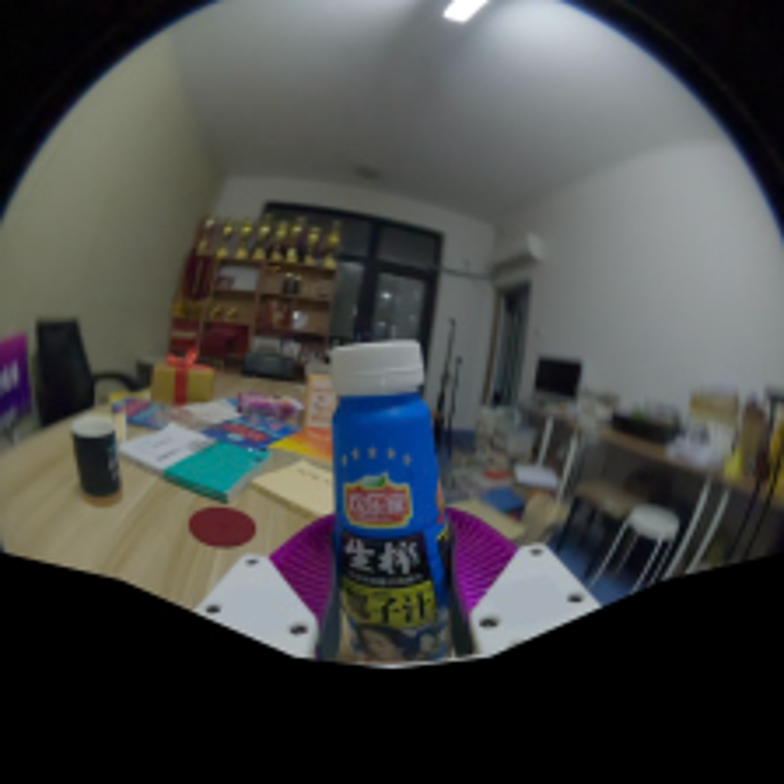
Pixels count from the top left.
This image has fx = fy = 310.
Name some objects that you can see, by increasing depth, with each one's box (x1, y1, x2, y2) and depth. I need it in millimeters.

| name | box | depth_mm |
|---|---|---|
| dark red round coaster | [189, 508, 256, 546] | 304 |
| teal book | [164, 444, 266, 504] | 418 |
| white booklet | [119, 424, 214, 472] | 426 |
| white booklet | [182, 399, 242, 424] | 733 |
| gold gift box | [150, 364, 214, 406] | 756 |
| black computer monitor | [536, 357, 581, 399] | 2490 |
| white air conditioner | [490, 234, 546, 276] | 2898 |

